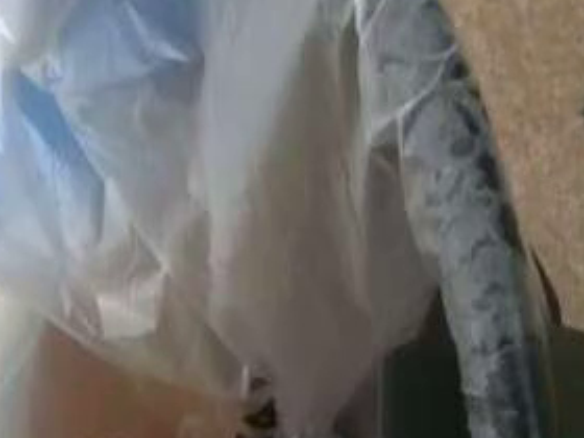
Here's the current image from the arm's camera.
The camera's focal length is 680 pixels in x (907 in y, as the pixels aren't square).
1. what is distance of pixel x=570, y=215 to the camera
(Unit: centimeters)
32.6
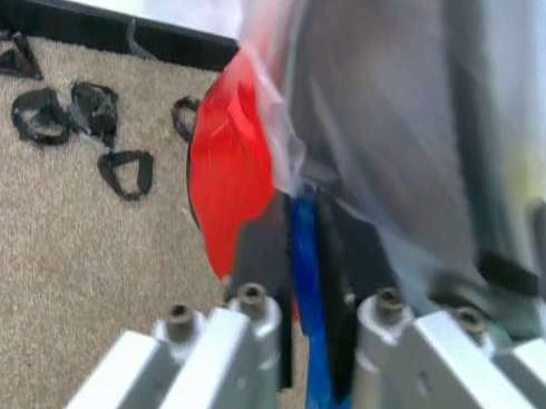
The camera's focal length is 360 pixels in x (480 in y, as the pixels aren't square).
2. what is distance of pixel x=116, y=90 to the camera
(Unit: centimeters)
48.9
